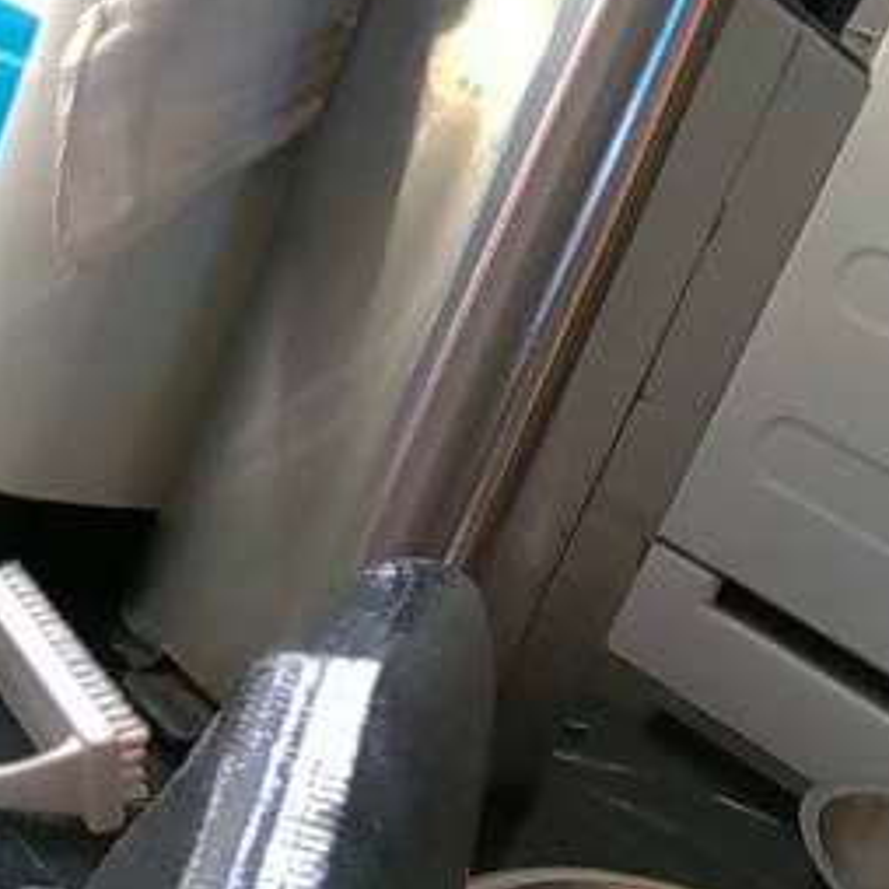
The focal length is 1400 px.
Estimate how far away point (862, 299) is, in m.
0.60
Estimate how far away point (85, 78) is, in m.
0.33
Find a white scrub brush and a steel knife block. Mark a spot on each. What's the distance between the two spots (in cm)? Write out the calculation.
White scrub brush: at (36, 687), depth ≈ 30.9 cm
Steel knife block: at (544, 253), depth ≈ 33.4 cm
Difference across the image ≈ 15.1 cm
Depth difference = 33.4 - 30.9 = 2.5 cm
Straight-line distance = √(difference across the image² + depth difference²) = √(15.1² + 2.5²) = 15.3 cm
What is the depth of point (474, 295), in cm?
33.5
